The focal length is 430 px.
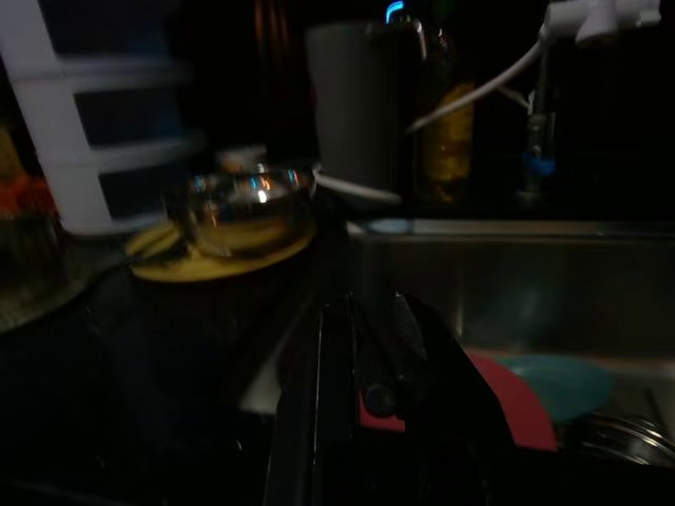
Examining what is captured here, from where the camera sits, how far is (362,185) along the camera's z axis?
58.4cm

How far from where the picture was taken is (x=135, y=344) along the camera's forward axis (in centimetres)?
32.3

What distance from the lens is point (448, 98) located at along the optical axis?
0.571 metres

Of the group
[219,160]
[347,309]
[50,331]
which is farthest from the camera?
[219,160]

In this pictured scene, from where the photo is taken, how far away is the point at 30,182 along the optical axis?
68.5 cm

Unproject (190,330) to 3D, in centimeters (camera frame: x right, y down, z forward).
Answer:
(-11.7, 6.9, 33.7)

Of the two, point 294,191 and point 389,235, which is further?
point 389,235

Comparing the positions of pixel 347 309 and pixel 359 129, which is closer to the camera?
pixel 347 309

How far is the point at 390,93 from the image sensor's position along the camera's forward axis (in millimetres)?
541

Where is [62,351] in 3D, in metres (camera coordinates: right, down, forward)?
(-0.208, 0.082, 0.322)

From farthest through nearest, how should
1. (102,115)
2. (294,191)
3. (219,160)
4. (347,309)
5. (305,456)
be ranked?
1. (219,160)
2. (102,115)
3. (294,191)
4. (347,309)
5. (305,456)

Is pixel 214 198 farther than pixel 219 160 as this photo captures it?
No

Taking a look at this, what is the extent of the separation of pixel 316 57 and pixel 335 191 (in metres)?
0.170

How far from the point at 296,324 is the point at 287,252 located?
0.074m

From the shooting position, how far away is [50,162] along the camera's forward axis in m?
0.566

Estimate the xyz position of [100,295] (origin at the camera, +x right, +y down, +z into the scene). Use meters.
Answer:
(-0.226, 0.050, 0.406)

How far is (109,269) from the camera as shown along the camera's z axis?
0.455 metres

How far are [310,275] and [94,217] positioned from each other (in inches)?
12.57

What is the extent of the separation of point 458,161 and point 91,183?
0.490 metres

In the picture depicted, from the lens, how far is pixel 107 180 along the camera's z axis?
55.2cm

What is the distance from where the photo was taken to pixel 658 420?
0.466m

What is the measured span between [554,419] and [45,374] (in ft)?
1.391

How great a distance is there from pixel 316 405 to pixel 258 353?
28.6cm
